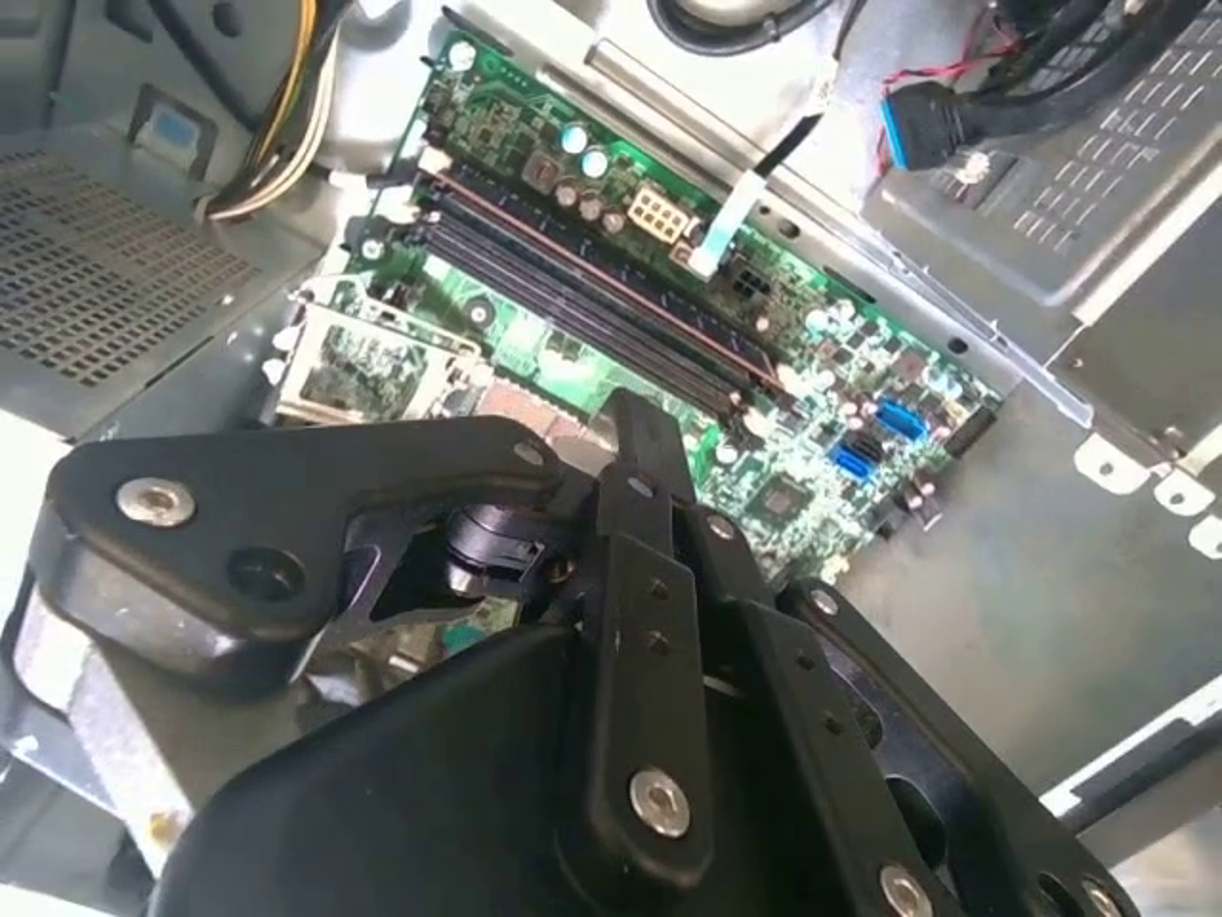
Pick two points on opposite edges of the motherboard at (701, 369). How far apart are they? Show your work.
Physical size ≈ 23.9 cm
Opposite edges: (379, 216), (936, 481)
Apparent size = √((936 - 379)² + (481 - 216)²) = 617 px
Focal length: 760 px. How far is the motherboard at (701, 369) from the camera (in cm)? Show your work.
Depth = focal length × physical size / apparent size = 760 × 23.9 / 617 = 29.4 cm
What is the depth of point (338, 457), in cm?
9.0
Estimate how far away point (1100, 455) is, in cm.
14.9
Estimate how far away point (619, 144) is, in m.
0.254
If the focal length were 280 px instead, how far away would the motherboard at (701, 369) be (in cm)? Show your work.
Depth = focal length × physical size / apparent size = 280 × 23.9 / 617 = 10.8 cm
